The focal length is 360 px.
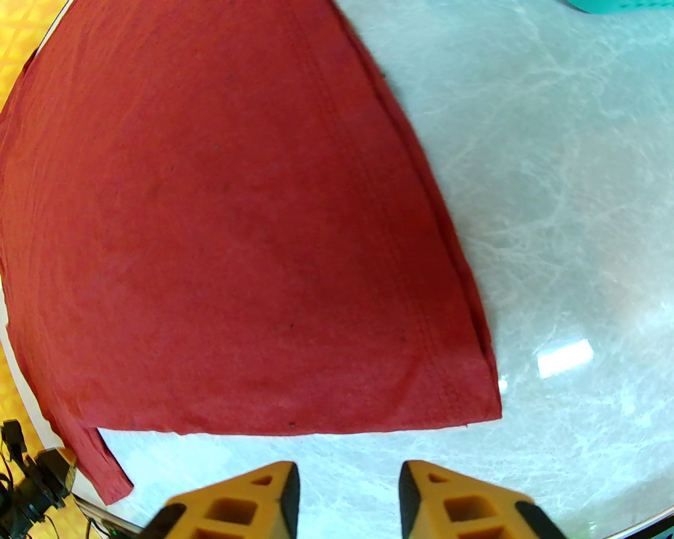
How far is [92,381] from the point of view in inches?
9.70

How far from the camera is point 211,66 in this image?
143mm

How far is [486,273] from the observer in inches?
4.74

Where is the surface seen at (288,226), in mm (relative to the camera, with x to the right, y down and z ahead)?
(-19, -25, 145)

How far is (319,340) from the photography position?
0.489ft

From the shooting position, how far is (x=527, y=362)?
0.392ft

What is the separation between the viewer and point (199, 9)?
0.458 feet

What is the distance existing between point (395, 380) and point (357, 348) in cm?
2.1

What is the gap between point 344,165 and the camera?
13.1 cm

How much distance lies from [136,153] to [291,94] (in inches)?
4.23

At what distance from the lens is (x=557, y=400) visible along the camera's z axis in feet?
0.383

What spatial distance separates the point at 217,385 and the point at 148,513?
254 millimetres

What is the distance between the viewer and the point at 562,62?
0.090m

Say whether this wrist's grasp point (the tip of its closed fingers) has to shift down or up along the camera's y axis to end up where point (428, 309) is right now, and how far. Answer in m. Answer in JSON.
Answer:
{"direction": "up", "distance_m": 0.040}

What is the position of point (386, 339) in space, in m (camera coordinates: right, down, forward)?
(0.020, 0.021, 0.139)

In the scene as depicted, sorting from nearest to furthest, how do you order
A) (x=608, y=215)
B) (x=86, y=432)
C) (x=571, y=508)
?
(x=608, y=215)
(x=571, y=508)
(x=86, y=432)

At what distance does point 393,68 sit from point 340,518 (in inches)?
8.82

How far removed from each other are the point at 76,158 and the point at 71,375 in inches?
8.21

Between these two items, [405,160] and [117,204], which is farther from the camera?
[117,204]

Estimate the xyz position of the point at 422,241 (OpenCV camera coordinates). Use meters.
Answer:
(0.031, -0.016, 0.126)

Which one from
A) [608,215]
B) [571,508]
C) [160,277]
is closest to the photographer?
[608,215]

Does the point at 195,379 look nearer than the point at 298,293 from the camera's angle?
No

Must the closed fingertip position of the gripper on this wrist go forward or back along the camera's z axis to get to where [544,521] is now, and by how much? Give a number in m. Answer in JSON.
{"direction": "back", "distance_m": 0.040}

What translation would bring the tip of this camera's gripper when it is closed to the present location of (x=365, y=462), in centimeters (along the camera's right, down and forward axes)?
(1.2, 3.5, 6.5)

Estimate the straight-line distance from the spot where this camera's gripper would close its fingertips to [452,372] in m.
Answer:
0.062

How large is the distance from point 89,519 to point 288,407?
64.7 centimetres

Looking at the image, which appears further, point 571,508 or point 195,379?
point 195,379
